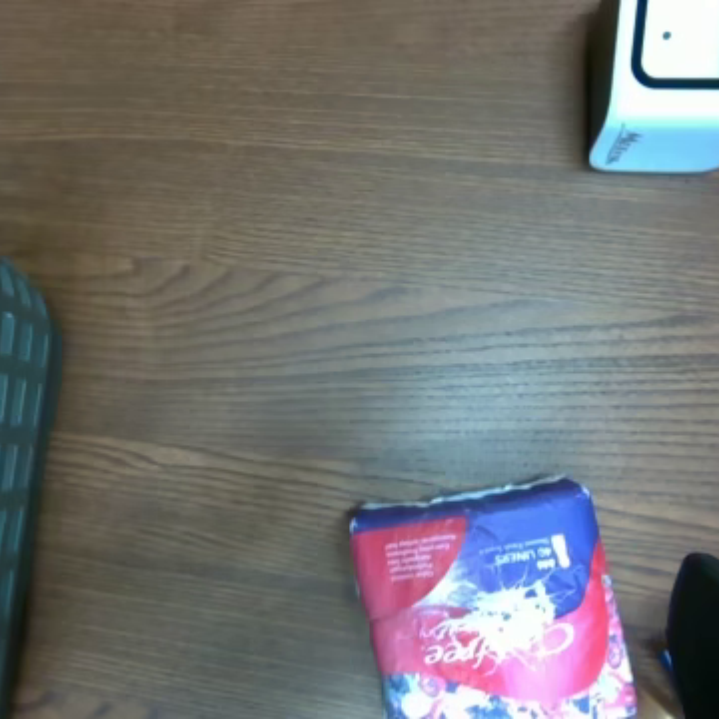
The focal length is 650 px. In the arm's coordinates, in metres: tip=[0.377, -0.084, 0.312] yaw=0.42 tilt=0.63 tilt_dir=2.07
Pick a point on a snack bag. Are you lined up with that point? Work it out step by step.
Snack bag: at (484, 582)
Where the gripper would land if it went straight down: (344, 502)
Error right in the image ~ 0.075 m
Error up in the image ~ -0.039 m
Image right, in the arm's axes = (cos(yaw), sin(yaw)) = (cos(0.42), sin(0.42)) = (0.913, 0.408)
Image up, in the arm's axes = (-sin(yaw), cos(yaw)) = (-0.408, 0.913)
Move = error right * image right + error up * image up = 0.075 * (0.913, 0.408) + (-0.039) * (-0.408, 0.913) = (0.084, -0.005) m
New position = tip + move = (0.377, -0.084) + (0.084, -0.005) = (0.461, -0.089) m
Distance to move = sqrt(0.084**2 + (-0.005)**2) = 0.084 m
Lined up (within 0.02 m)? 0.084 >= 0.02, so no
